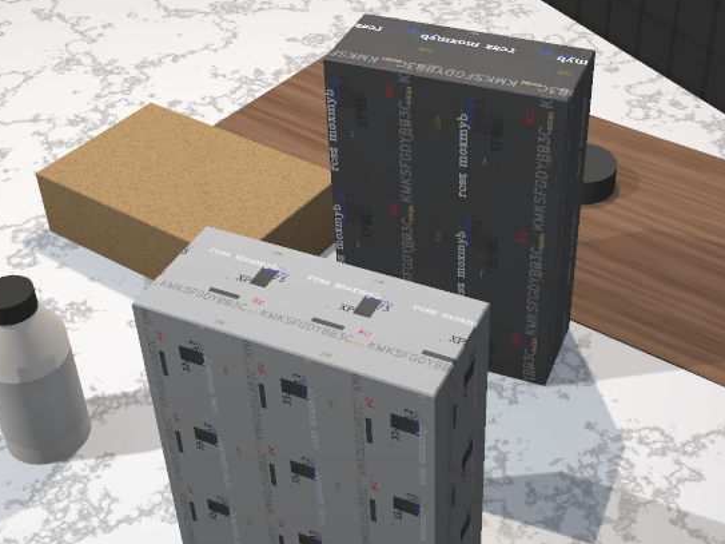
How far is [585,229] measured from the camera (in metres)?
0.88

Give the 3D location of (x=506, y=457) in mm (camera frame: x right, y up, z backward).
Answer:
(89, -114, -702)

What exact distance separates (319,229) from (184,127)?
0.493 feet

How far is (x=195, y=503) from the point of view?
1.934 ft

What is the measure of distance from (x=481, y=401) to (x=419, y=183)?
19.3 centimetres

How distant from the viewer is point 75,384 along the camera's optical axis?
702mm

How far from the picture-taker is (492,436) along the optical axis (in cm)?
71.6

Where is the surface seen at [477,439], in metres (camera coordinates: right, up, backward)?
(0.055, -0.079, -0.544)

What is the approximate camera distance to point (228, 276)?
525 mm

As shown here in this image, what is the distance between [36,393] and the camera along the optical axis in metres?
0.68

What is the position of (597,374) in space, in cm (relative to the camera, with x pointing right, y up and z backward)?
(15.6, -6.8, -75.5)

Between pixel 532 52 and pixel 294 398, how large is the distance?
0.27 m

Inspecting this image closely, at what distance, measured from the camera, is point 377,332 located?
1.611 ft

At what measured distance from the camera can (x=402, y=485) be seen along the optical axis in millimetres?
504

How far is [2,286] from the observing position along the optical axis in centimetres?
66.4
